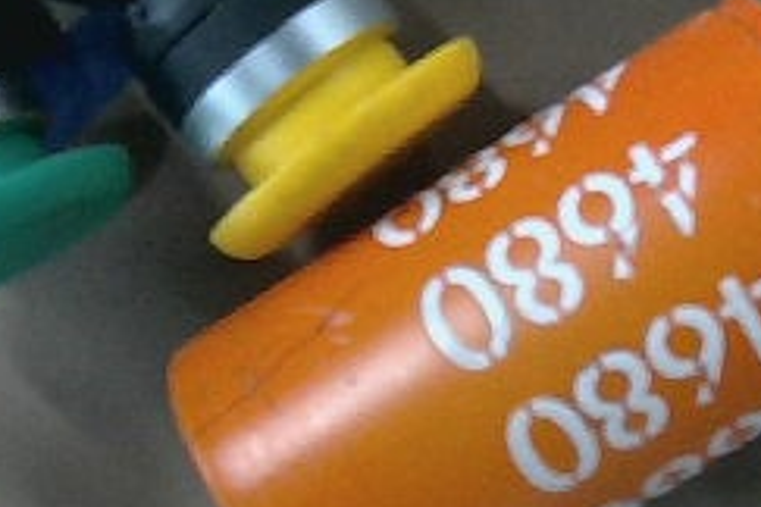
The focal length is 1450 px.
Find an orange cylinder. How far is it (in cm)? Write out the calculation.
Location: (687, 248)
Edges: (452, 176), (656, 491)
Span in pixels = √((656 - 452)² + (491 - 176)²) = 375 px
True span ≈ 4.2 cm
Depth = focal length × true span / span in pixels = 1450 × 4.2 / 375 = 16.2 cm
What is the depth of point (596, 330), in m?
0.15
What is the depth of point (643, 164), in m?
0.15
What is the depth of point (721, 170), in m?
0.15
